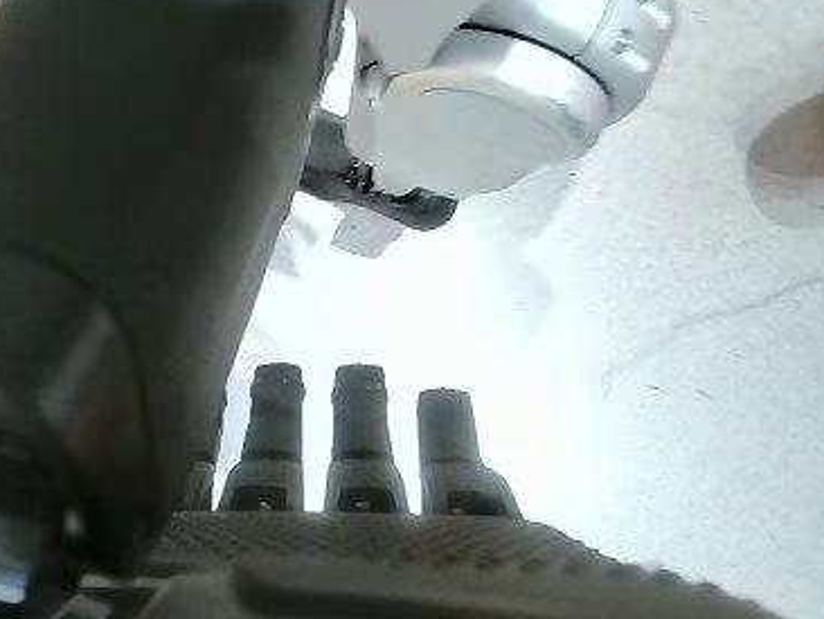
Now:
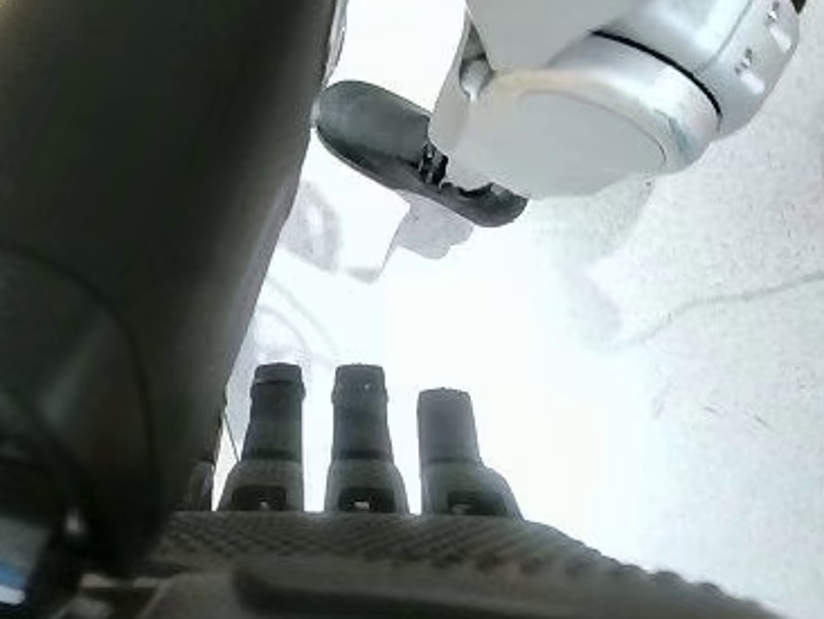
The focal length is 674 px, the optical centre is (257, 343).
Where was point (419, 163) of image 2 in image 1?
[348, 174]
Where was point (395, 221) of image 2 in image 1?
[331, 229]
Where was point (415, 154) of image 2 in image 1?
[342, 165]
